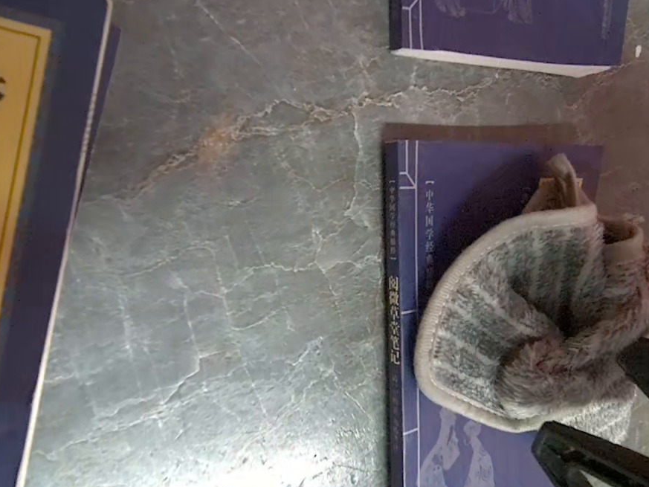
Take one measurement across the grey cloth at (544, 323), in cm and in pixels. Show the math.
True size ≈ 11.2 cm
Edges: (476, 419), (618, 219)
Size in the image = sqrt((618 - 476)^2 + (419 - 219)^2) = 245 px
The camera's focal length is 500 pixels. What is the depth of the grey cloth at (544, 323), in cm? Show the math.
Distance from the camera = focal length * true size / size in the image = 500 * 11.2 / 245 = 22.9 cm
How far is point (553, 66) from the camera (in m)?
0.246
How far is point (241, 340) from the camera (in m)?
0.190
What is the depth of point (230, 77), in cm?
18.1
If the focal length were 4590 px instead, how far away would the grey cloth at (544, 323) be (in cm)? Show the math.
Distance from the camera = focal length * true size / size in the image = 4590 * 11.2 / 245 = 209.8 cm
